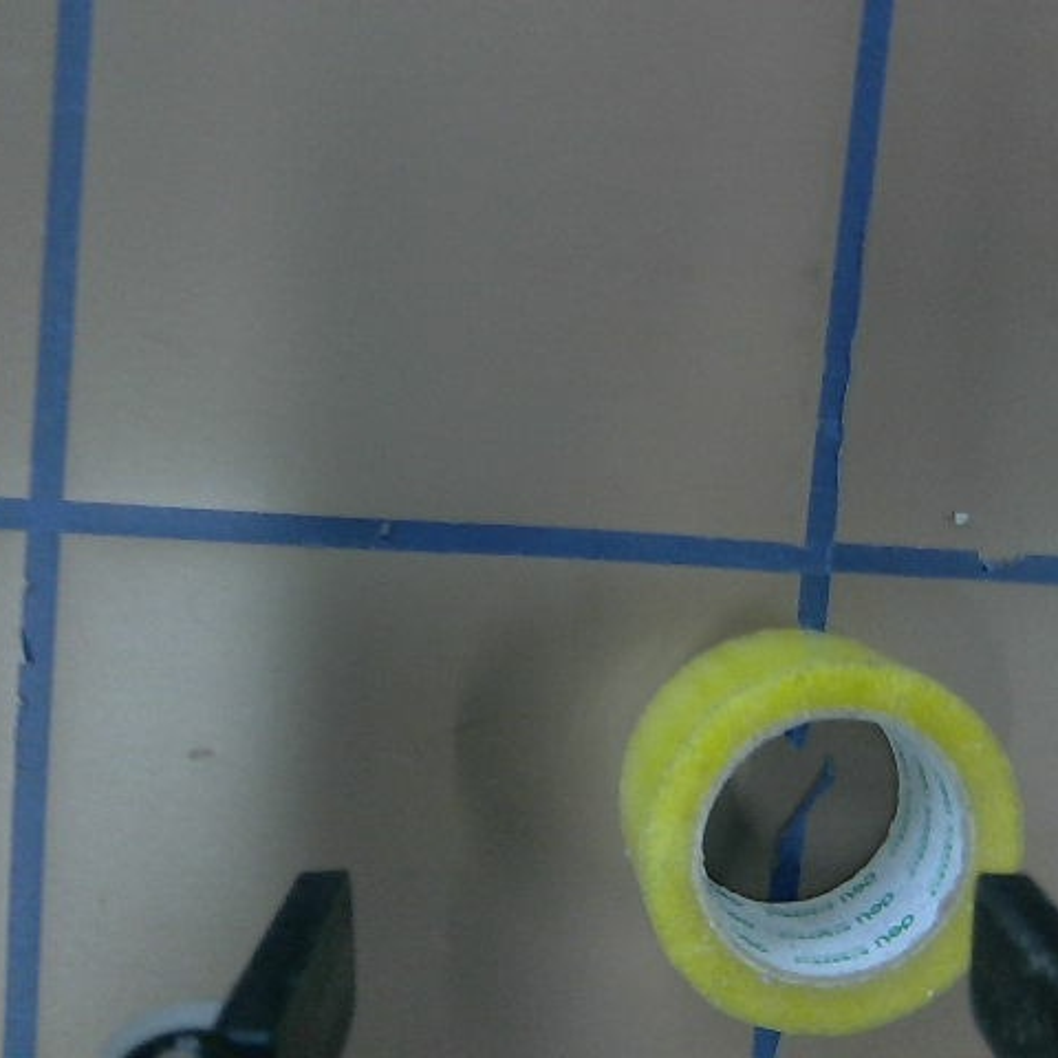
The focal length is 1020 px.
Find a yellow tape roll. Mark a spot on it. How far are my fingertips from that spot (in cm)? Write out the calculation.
Where the fingertips would meet: pixel (653, 898), depth ≈ 16.0 cm
Yellow tape roll: pixel (845, 959), depth ≈ 29.1 cm
Ahead = object depth − fingertip depth = 29.1 − 16.0 = 13.1 cm
Right of the fingertips ≈ 6.4 cm
Down from the fingertips ≈ 6.5 cm
Total distance = √(ahead² + right² + down²) = √(13.1² + 6.4² + 6.5²) = 16.0 cm
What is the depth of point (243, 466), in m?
0.302
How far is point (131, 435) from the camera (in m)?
0.298
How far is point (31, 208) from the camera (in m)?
0.290
